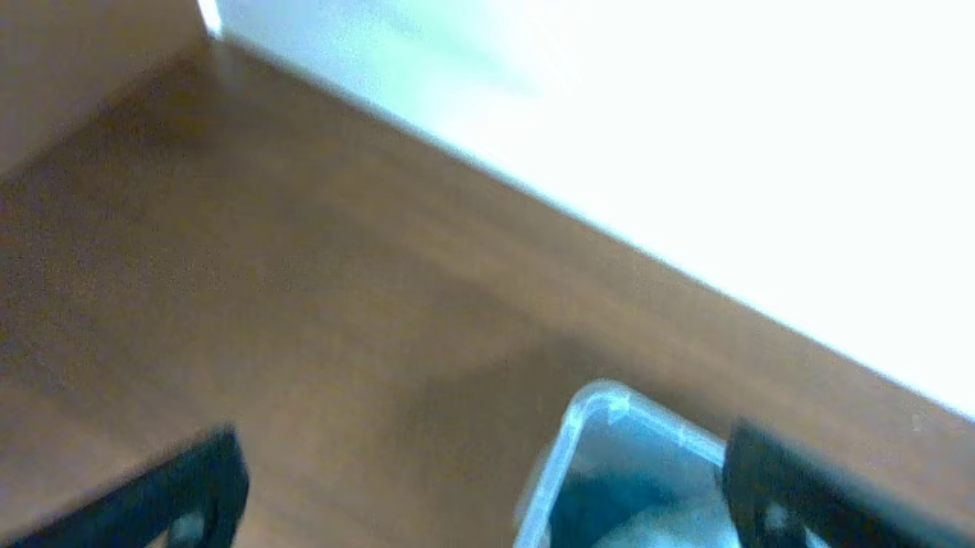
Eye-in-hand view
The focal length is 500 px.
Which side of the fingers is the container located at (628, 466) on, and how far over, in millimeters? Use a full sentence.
Relative to the jaws, the side-to-side position of the container located at (628, 466) is 106 mm to the right.
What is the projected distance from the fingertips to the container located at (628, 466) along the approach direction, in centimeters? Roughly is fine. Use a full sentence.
The along-axis distance from the fingertips to the container located at (628, 466) works out to 20 cm.
